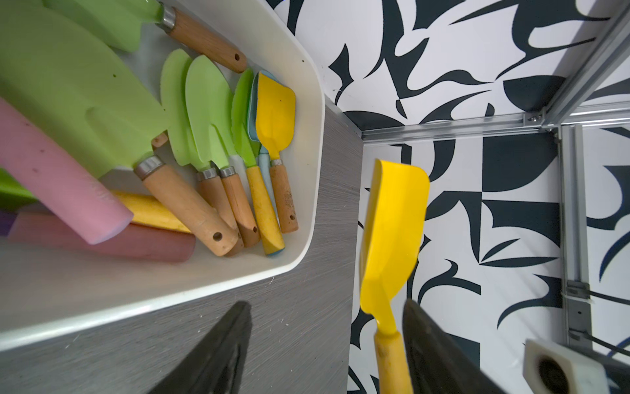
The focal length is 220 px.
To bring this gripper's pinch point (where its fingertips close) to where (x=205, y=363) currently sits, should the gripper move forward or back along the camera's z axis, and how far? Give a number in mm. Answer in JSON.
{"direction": "back", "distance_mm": 33}

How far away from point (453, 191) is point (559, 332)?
325 mm

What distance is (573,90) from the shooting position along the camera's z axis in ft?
1.182

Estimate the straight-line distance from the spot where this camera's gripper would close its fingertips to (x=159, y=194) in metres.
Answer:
0.147

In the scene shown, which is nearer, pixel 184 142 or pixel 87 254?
pixel 87 254

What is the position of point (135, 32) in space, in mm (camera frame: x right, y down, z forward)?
(-140, -111, 165)

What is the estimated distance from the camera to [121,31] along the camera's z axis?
15.9 cm

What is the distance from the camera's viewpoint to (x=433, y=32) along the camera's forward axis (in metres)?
0.325

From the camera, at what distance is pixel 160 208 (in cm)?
17.0

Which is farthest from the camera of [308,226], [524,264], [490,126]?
[490,126]

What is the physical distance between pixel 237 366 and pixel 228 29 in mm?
278

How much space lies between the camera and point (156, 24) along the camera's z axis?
18.3 centimetres

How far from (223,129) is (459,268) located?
23.38 inches

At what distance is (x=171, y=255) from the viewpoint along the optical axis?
0.181 m

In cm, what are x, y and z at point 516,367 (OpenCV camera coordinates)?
(41.2, 35.2, 46.3)

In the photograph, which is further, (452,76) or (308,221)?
(452,76)

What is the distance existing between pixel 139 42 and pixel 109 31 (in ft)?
0.092

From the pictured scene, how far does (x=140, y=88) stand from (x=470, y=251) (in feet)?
2.154

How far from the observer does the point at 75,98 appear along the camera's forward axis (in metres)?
0.134

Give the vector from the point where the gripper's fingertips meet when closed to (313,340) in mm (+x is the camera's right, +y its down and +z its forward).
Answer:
(-15, 234, 347)

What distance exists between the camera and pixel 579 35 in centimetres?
29.9

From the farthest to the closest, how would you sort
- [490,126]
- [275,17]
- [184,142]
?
[490,126], [275,17], [184,142]

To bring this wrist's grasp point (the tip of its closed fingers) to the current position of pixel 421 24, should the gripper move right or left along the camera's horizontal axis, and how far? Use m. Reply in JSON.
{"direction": "right", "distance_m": 0.143}

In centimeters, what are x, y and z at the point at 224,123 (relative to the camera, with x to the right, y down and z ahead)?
(-10.2, -6.5, 23.1)

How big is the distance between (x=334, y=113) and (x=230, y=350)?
1.567ft

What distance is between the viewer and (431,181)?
60.6 centimetres
